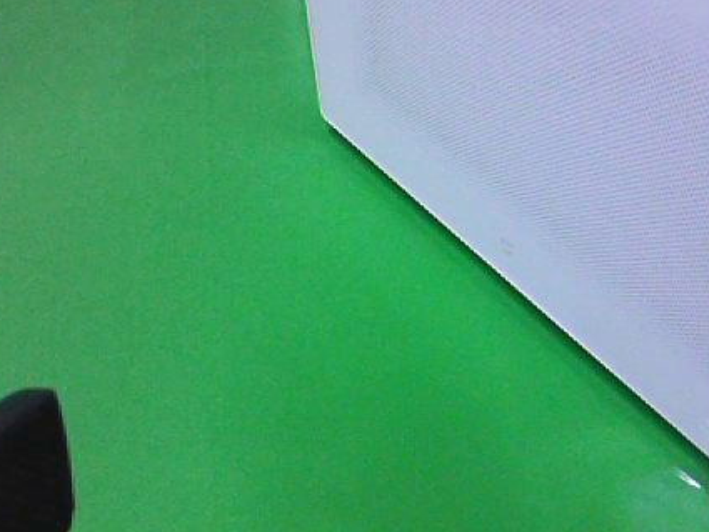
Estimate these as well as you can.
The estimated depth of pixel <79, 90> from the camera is 601 millimeters.
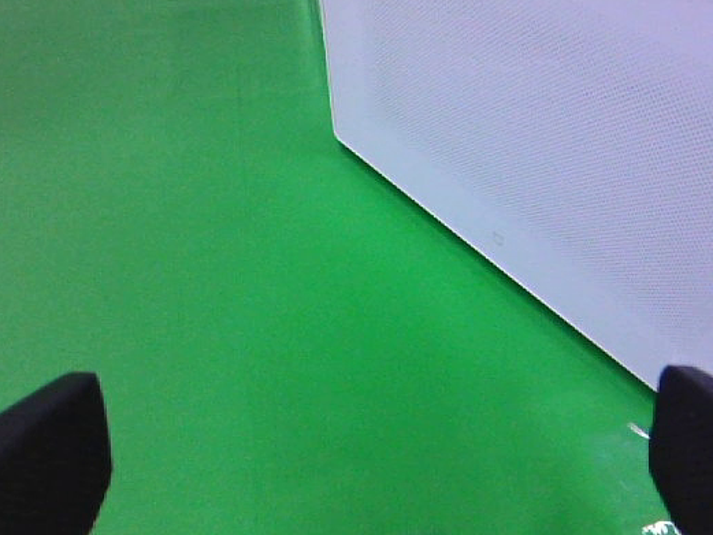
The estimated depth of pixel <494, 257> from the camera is 434 millimeters.
